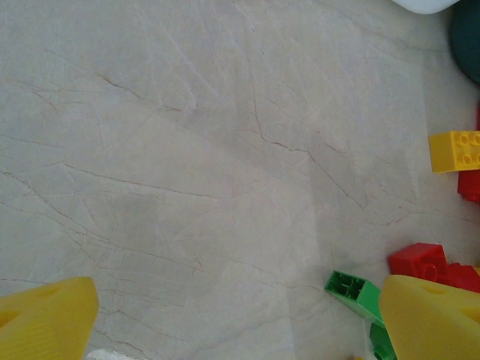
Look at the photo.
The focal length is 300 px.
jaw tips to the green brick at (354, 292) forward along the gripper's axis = 0.07 m
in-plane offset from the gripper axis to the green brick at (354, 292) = right 0.07 m and down 0.07 m
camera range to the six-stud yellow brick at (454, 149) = 0.23 m
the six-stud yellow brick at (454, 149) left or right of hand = right
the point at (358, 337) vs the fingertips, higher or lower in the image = lower
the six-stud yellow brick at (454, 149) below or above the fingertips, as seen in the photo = above
